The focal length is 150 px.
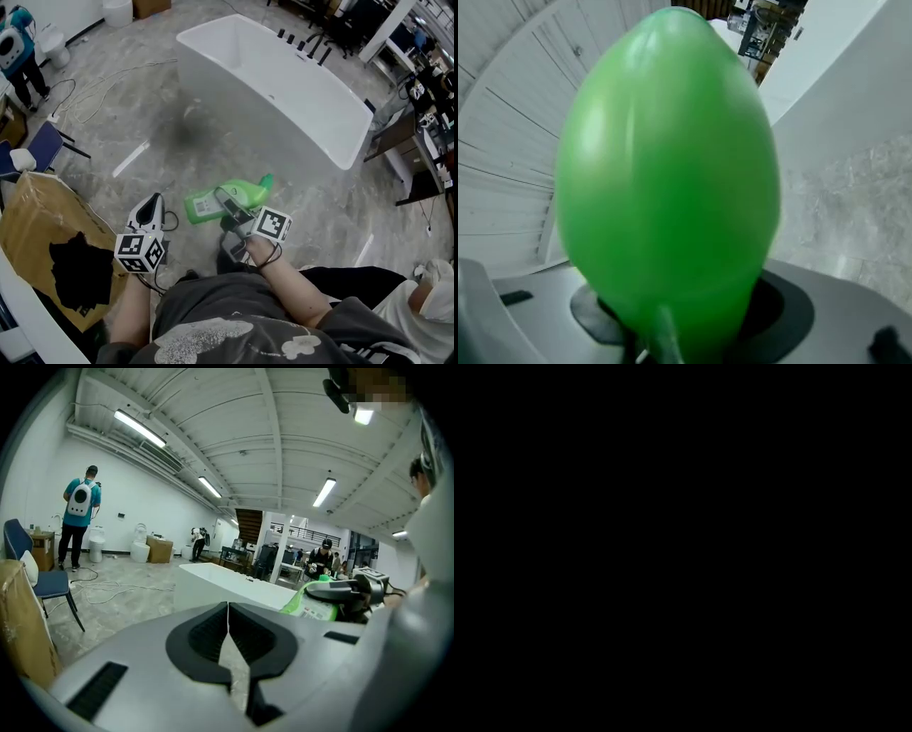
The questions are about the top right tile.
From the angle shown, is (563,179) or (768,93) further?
(768,93)

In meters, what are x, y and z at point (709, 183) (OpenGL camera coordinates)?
(0.013, -0.001, -0.079)

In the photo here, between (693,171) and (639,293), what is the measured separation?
83 millimetres

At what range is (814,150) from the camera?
2.706ft

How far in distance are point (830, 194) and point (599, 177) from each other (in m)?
1.27

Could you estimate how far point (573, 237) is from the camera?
0.296ft

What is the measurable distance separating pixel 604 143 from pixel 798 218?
1429 millimetres

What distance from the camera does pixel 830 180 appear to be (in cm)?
83.3

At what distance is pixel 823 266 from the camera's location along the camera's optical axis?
0.68 m

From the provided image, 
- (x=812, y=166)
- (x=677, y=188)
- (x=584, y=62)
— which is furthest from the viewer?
(x=584, y=62)

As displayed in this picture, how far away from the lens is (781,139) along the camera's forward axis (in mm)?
877

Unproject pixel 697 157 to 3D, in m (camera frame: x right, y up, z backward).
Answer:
(0.007, 0.013, -0.078)

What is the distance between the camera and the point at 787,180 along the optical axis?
54.83 inches

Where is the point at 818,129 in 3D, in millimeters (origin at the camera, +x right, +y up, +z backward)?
(727, 284, -651)

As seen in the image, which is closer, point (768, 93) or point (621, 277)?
point (621, 277)

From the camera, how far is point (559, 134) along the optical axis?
1890 millimetres

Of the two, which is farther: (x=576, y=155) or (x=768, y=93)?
(x=768, y=93)

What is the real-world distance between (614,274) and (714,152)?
3.74 inches

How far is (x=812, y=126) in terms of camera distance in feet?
2.15

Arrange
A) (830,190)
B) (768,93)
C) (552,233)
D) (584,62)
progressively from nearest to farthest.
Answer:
1. (830,190)
2. (768,93)
3. (584,62)
4. (552,233)

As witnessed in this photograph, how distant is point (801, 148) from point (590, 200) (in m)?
1.17

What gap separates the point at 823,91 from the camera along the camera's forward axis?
0.45m

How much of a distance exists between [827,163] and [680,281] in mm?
1309
